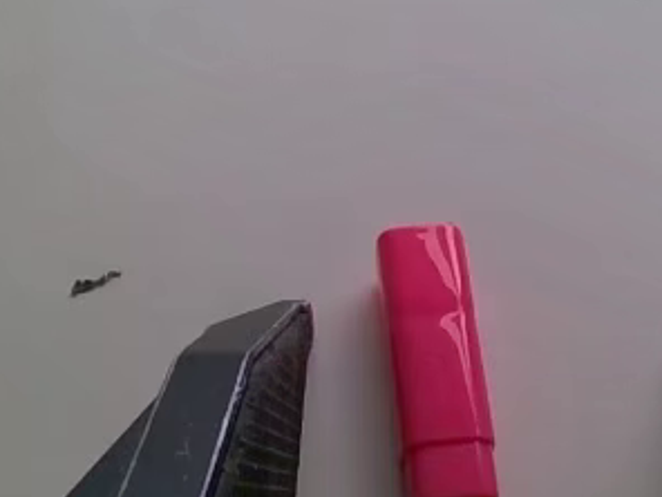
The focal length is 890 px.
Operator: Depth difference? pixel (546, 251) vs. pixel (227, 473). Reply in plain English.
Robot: 44 mm.
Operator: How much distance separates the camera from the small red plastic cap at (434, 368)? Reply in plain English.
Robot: 91 mm from the camera.
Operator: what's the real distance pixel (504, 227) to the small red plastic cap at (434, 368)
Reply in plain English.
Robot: ~29 mm
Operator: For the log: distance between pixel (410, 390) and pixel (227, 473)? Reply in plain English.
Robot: About 29 mm.
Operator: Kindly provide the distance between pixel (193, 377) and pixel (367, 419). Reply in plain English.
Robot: I'd say 32 mm.
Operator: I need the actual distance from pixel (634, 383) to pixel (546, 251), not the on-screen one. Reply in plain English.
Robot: I get 20 mm.
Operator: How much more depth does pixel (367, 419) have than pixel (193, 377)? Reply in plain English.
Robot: About 27 mm.
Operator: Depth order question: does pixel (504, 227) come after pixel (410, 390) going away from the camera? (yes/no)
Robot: Yes.
